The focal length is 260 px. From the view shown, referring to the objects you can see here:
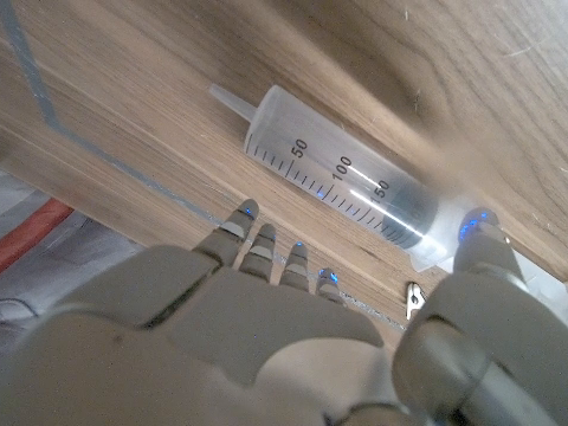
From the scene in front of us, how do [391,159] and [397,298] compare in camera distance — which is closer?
[391,159]

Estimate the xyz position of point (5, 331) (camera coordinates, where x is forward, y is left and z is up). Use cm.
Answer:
(46.0, 42.1, -17.0)

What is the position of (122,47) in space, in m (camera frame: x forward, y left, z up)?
(0.225, 0.121, 0.116)

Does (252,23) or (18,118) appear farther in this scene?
(18,118)

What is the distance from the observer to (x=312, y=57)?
0.168 m

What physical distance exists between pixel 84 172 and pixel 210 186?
218 millimetres

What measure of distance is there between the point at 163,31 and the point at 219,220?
0.699 ft

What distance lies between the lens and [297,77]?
0.182 m

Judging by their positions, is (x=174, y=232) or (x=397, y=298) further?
(x=174, y=232)

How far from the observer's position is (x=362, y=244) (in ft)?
0.941

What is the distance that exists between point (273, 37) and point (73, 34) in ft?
0.567

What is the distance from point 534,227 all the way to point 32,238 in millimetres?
720

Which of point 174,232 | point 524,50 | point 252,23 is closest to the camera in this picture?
point 524,50

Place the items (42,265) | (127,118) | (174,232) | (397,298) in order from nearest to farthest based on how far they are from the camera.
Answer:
(127,118) < (397,298) < (174,232) < (42,265)

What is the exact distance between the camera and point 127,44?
0.221m

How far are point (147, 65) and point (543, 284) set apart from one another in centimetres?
36.7

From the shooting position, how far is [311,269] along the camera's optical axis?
14.65 inches

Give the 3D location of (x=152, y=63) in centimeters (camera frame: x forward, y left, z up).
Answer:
(22.5, 10.0, 10.7)

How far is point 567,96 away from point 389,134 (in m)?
0.095

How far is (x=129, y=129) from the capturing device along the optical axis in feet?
0.981

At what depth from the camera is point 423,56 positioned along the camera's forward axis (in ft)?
0.463

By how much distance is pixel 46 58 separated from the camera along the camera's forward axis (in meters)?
0.269

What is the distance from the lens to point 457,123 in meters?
0.157
